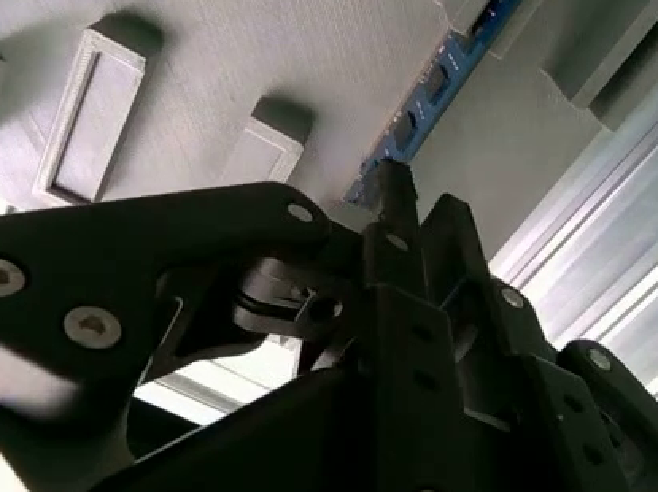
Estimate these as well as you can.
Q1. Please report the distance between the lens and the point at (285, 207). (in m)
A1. 0.116 meters

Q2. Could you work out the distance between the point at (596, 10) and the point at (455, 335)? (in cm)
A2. 10.0 centimeters

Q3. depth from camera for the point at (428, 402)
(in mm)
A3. 81 millimeters

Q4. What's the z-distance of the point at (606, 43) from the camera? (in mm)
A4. 149 millimeters

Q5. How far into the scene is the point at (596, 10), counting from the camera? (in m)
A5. 0.161 meters

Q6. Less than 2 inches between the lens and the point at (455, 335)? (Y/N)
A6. N

